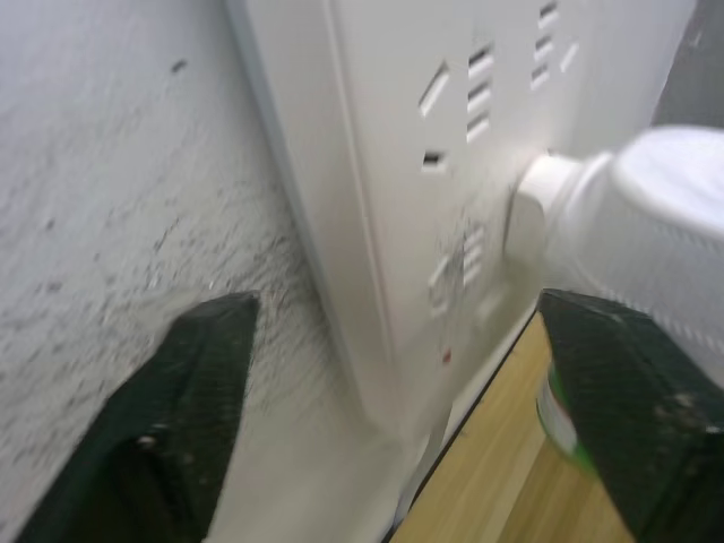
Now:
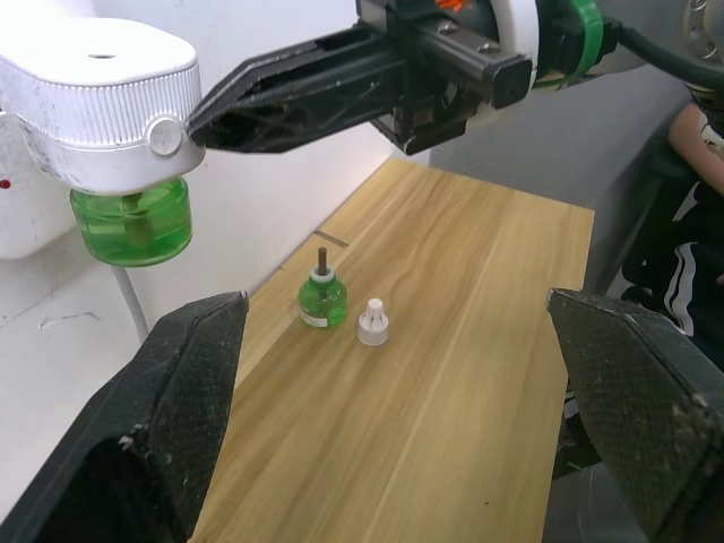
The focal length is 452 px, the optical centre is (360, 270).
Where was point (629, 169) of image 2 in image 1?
out of view
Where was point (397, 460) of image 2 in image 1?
out of view
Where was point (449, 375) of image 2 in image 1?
out of view
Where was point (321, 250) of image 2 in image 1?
hidden
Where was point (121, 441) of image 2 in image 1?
on the gripper
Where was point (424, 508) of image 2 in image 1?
out of view
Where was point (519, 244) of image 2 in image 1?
out of view
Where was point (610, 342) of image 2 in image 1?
on the gripper
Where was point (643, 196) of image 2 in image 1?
out of view
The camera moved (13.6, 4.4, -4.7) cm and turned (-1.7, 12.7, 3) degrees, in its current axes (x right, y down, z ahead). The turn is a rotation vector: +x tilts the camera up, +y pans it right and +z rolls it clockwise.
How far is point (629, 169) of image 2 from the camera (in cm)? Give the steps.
Same point in image 1: out of view, so can't triangulate
Depth ≈ 87.2 cm
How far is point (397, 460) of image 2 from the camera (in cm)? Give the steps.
Same point in image 1: out of view, so can't triangulate
Depth ≈ 33.1 cm
